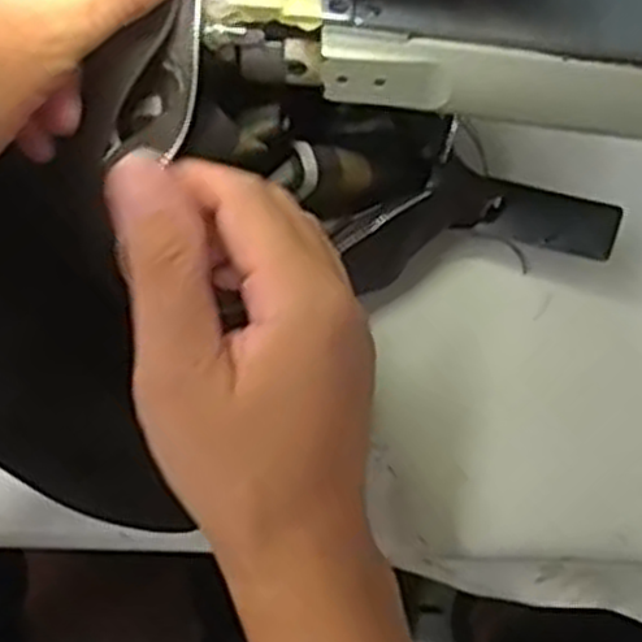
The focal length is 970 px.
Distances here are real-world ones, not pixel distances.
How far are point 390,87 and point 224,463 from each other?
140 mm

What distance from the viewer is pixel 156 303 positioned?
0.923ft

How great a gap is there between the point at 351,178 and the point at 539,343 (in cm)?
10.8

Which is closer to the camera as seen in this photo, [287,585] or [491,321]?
[287,585]

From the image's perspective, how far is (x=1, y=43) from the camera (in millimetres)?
263

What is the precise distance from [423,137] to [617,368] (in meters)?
0.13

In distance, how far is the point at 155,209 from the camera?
0.917ft

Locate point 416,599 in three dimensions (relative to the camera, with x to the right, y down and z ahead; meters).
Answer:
(0.104, 0.304, 1.052)

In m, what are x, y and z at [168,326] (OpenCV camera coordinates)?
(-0.043, 0.002, 0.282)

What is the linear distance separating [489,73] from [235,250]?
0.345 feet

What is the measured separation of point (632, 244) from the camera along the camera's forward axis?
0.43 metres

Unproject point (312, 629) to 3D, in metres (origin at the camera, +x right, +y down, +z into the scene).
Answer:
(-0.002, 0.090, 0.283)

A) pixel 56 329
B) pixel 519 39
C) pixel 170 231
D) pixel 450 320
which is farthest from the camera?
pixel 450 320

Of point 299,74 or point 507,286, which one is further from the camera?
point 507,286

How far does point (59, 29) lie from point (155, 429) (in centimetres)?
11.5

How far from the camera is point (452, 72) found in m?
0.32

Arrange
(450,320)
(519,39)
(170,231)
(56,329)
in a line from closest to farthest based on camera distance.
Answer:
1. (170,231)
2. (519,39)
3. (56,329)
4. (450,320)

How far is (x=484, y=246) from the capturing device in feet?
1.41

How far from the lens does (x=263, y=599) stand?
0.28 m

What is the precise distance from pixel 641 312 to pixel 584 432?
0.212 feet

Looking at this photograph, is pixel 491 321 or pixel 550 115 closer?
pixel 550 115

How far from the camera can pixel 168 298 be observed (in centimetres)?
28.1

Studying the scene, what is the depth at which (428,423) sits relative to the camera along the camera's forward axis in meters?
0.39
